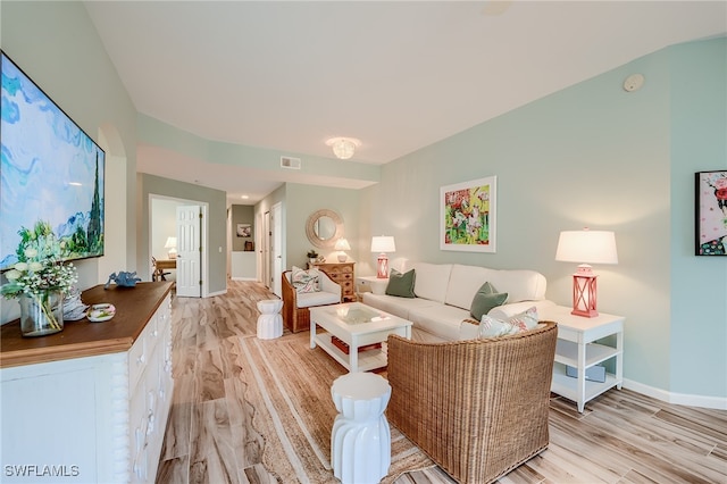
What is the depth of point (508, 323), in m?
1.611
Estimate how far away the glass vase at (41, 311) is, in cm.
98.0
